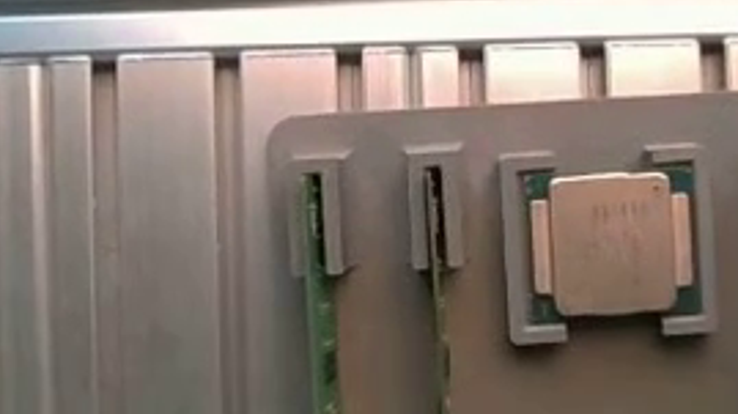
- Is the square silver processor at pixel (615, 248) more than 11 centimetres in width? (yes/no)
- No.
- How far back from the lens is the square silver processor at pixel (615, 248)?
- Approx. 33.3 centimetres.
